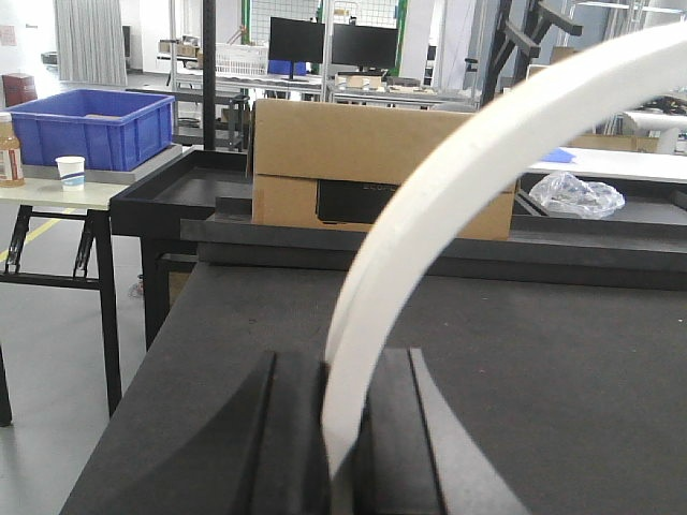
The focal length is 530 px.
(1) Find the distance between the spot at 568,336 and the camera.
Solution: 0.787m
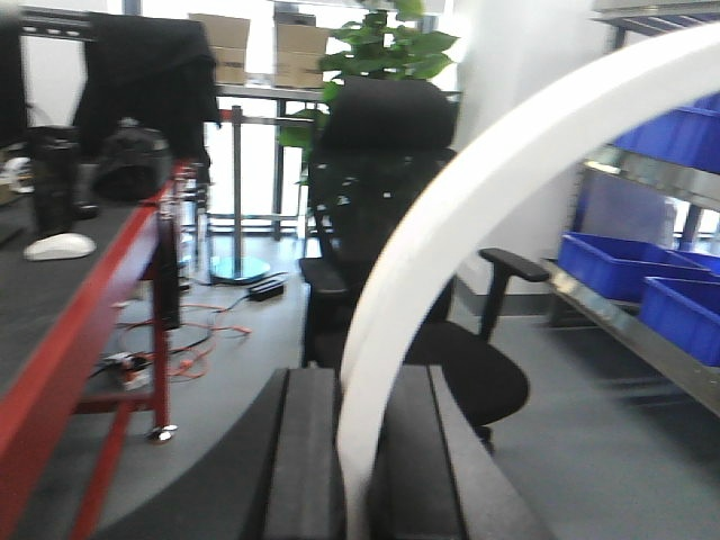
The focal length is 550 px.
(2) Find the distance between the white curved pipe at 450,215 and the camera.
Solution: 0.080m
